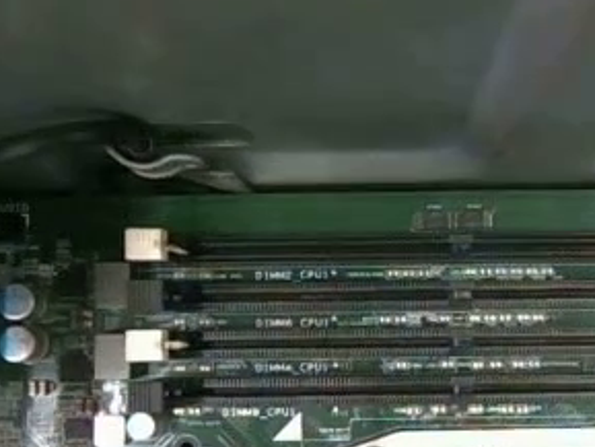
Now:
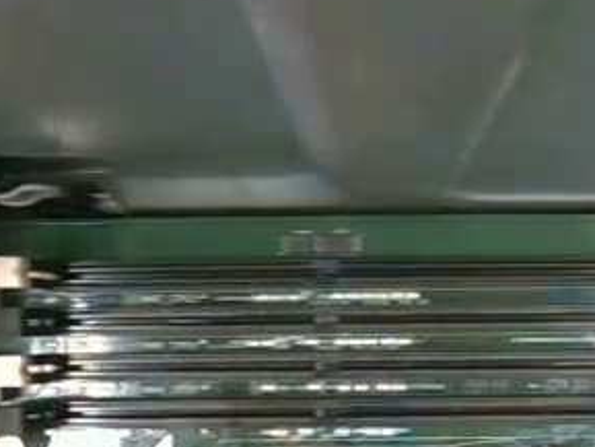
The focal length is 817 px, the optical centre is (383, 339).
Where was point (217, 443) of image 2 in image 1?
[348, 422]
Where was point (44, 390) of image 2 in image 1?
[175, 367]
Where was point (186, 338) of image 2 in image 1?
[318, 315]
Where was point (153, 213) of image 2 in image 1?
[282, 188]
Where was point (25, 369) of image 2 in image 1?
[163, 344]
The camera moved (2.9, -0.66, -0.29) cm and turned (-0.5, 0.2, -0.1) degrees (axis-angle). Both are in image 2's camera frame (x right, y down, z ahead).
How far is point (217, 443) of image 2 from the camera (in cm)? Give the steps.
Match in image 1: (348, 422)
Lens distortion: small
With the camera's turn undone = (348, 422) rotated by (0.5, -0.2, 0.1) degrees = (345, 415)
Parallax in x = 345 - 217 = 128 px
Pixels from centre = 345 - 383 = -38 px
Depth = (focal length * move right - pixels from centre * move ahead) / parallax = (817 * 2.9 - (-38) * (-0.29)) / 128 = (2369.3 - 11.02) / 128 = 2358.28 / 128 = 18.4 cm
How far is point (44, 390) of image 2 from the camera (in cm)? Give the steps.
Match in image 1: (175, 367)
Lens distortion: small
With the camera's turn undone = (175, 367) rotated by (0.5, -0.2, 0.1) degrees = (172, 360)
Parallax in x = 172 - 44 = 128 px
Pixels from centre = 172 - 383 = -211 px
Depth = (focal length * move right - pixels from centre * move ahead) / parallax = (817 * 2.9 - (-211) * (-0.29)) / 128 = (2369.3 - 61.19) / 128 = 2308.11 / 128 = 18.0 cm
